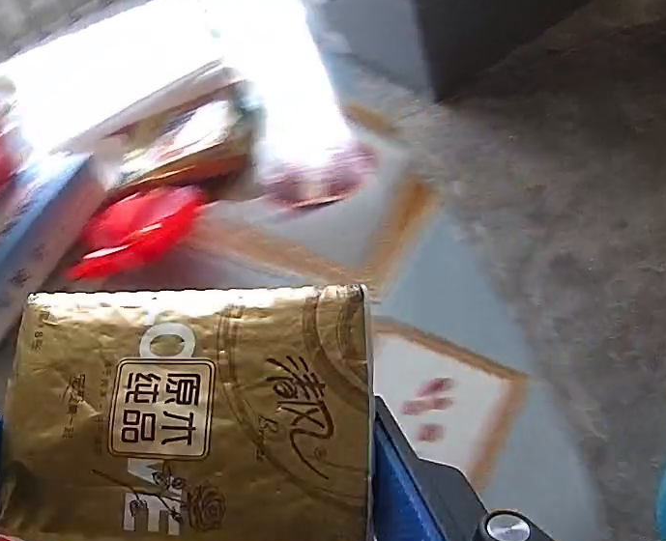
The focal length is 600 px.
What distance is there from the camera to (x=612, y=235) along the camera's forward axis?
2.843 ft

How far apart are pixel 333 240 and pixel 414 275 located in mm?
51

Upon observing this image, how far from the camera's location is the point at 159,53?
0.473 metres

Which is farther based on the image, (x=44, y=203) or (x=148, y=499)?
(x=44, y=203)

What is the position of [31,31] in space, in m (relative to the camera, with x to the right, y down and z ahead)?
(-1.268, -1.069, 2.219)

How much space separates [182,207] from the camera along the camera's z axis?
0.299 meters

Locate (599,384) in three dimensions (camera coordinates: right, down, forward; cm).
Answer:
(36.3, 14.6, 73.1)

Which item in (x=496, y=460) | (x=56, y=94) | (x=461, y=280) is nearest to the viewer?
(x=496, y=460)

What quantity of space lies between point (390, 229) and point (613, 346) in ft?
1.952

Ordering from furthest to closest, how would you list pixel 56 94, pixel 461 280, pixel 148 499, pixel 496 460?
pixel 56 94 > pixel 461 280 > pixel 496 460 > pixel 148 499

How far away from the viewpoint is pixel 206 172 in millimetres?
357

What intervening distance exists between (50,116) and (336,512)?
0.496 m

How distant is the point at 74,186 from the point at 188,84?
0.123m

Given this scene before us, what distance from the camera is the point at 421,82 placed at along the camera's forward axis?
1.171 metres

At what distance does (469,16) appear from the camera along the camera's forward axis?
1.098 meters

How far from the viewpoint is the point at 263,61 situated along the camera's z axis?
417 millimetres

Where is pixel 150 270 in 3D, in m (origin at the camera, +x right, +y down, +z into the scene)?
(-0.103, 0.000, 0.326)

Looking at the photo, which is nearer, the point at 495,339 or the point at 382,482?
the point at 382,482

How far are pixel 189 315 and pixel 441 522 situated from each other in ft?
0.194

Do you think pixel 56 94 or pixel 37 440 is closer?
pixel 37 440

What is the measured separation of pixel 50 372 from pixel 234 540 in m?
0.047

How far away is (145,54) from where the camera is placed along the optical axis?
482mm

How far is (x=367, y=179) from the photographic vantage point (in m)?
0.330
